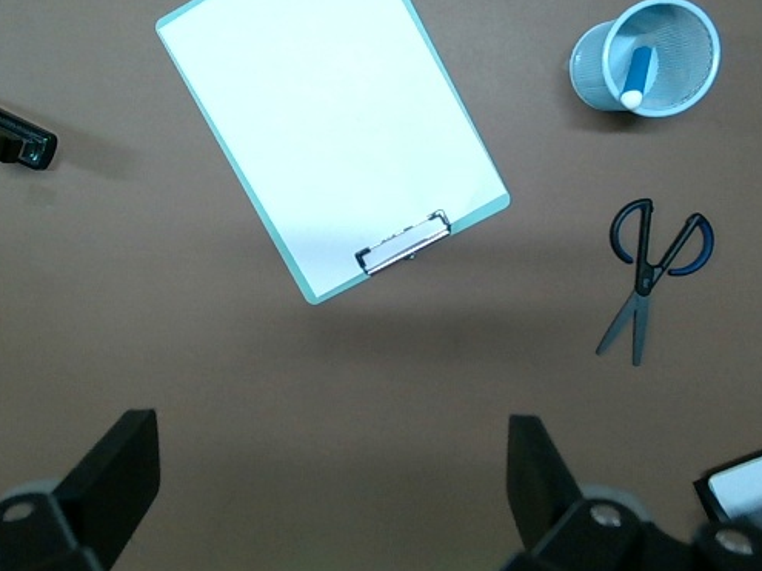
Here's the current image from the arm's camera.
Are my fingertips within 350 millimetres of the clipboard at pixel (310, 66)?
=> No.
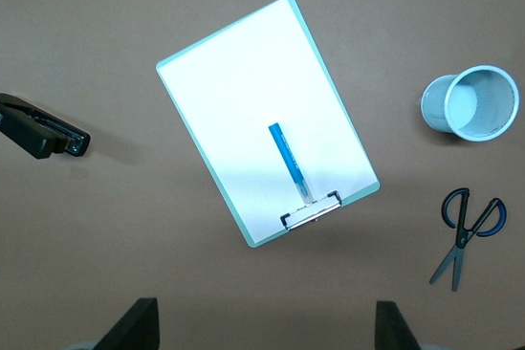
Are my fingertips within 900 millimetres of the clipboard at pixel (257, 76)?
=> Yes.
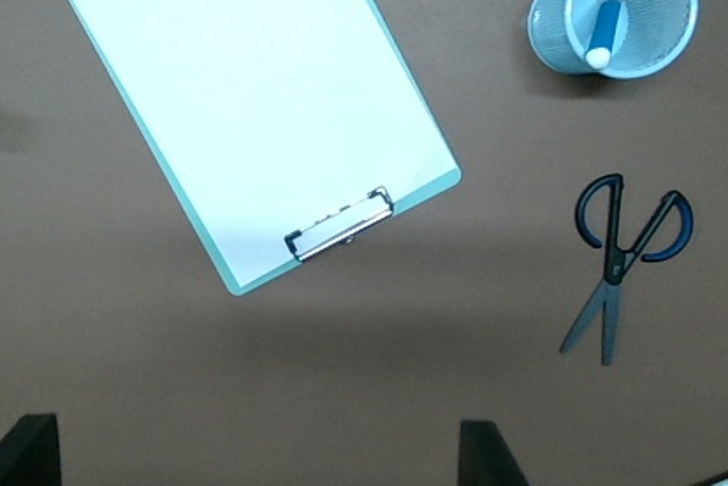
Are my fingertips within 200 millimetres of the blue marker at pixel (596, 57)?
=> No.
